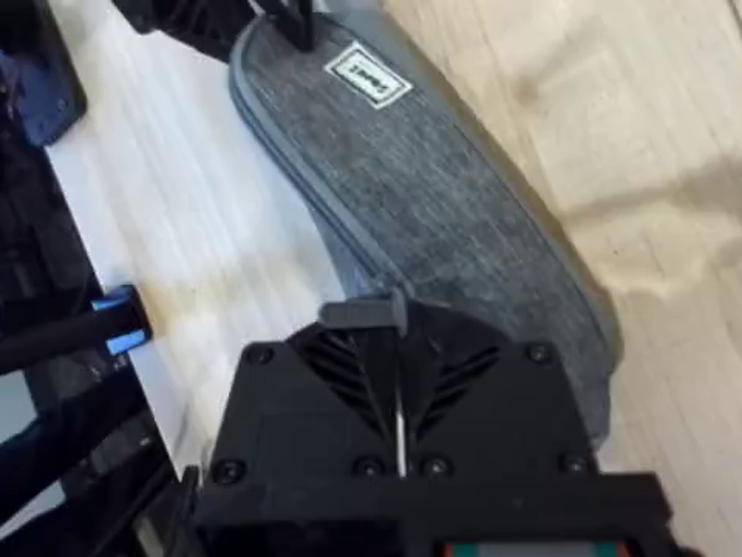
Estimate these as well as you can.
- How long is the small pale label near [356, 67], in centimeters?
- 3.2 centimeters
